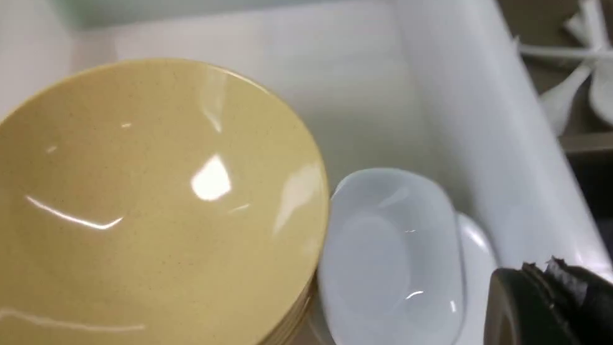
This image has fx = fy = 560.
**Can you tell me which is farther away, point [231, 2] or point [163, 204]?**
Point [231, 2]

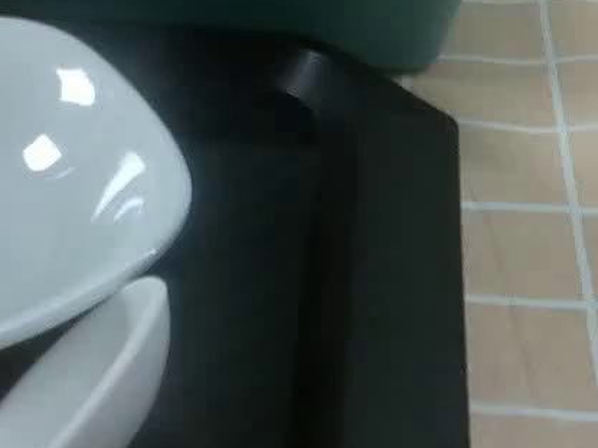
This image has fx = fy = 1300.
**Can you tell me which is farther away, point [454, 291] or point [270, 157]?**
Point [270, 157]

